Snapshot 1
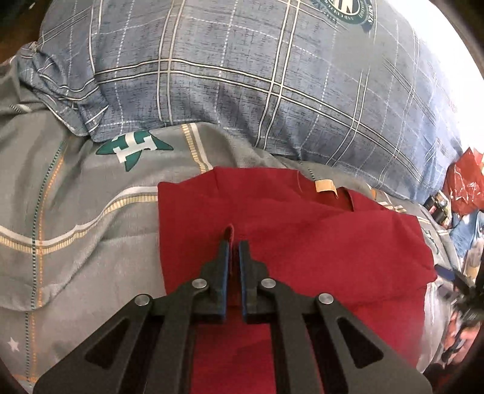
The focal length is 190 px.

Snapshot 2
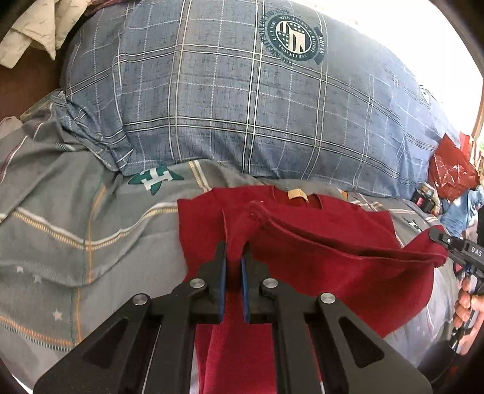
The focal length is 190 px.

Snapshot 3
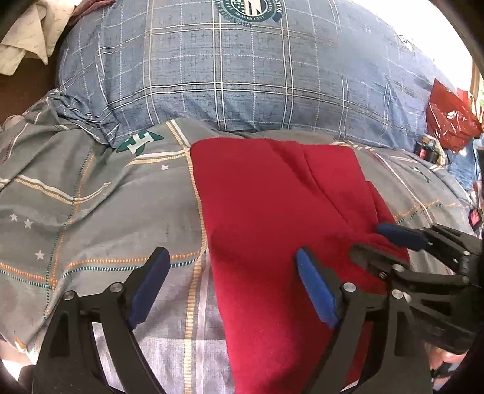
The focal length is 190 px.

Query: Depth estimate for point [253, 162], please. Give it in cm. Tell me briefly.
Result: About 16.6 cm.
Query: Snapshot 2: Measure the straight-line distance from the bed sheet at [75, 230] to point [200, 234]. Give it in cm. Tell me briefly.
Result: Estimated: 19.4 cm.
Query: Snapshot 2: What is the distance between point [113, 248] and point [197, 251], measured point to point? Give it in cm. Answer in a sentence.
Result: I'd say 12.8 cm.
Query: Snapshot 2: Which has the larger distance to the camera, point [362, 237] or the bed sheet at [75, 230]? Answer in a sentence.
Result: That's point [362, 237].
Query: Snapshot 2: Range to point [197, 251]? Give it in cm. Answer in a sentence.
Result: The depth is 21.6 cm.
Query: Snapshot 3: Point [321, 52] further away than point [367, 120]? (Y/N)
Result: N.
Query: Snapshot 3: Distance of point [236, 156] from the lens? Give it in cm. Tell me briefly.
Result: 17.0 cm.
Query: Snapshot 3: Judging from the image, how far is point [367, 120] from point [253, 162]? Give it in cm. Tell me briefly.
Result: Straight line: 42.9 cm.
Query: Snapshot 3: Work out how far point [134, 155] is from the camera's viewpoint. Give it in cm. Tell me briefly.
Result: Approximately 33.8 cm.
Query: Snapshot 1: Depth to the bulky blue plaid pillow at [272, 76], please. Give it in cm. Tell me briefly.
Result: Maybe 20.4 cm.
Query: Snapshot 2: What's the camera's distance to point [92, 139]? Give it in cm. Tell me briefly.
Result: 26.9 cm, roughly.
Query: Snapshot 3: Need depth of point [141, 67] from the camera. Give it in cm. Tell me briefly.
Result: Looks like 29.0 cm.
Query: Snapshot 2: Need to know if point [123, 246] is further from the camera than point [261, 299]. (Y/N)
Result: Y.
